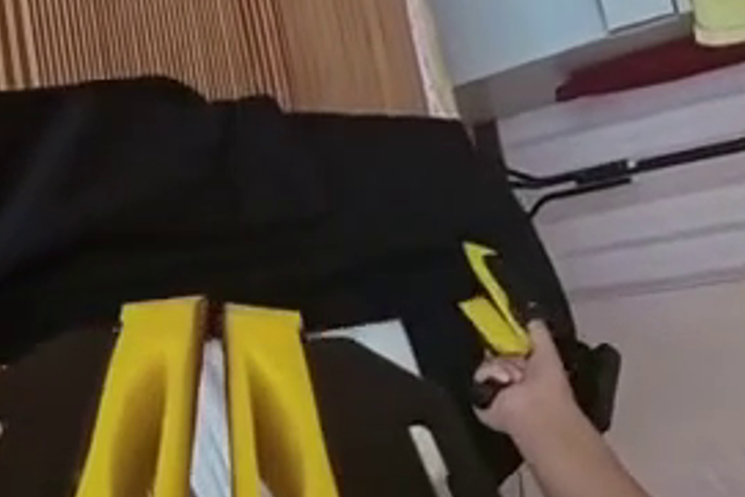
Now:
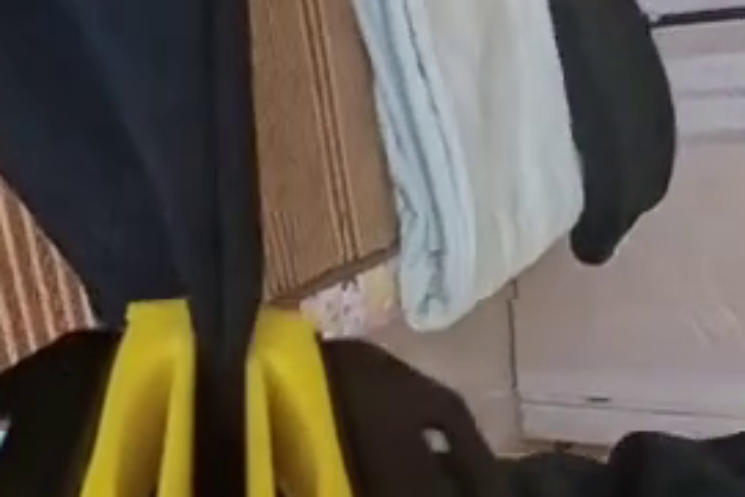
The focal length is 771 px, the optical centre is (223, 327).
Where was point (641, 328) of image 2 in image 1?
[658, 482]
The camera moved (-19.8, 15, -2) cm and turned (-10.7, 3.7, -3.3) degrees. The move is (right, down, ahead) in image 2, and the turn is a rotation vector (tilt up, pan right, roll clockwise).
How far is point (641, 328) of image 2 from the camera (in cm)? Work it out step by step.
Match in image 1: (658, 482)
Lens distortion: too large to triangulate
Depth by eye ≈ 246.0 cm
